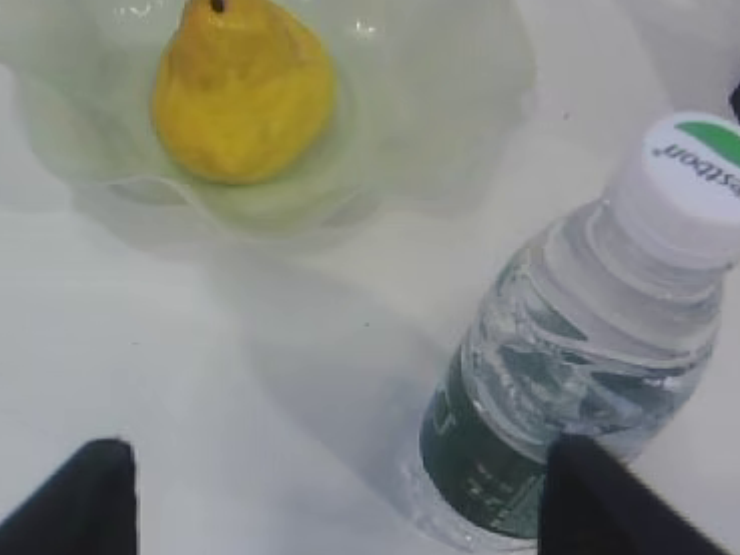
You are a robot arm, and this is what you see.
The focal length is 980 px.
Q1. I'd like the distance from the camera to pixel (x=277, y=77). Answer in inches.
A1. about 14.1 inches

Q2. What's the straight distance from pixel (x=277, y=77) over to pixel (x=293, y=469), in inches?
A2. about 5.6 inches

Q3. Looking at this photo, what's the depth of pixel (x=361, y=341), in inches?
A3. about 14.8 inches

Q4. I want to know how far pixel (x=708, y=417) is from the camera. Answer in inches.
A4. about 15.3 inches

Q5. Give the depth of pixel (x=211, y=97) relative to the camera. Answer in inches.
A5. about 13.9 inches

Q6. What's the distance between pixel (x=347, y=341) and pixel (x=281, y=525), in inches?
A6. about 3.0 inches

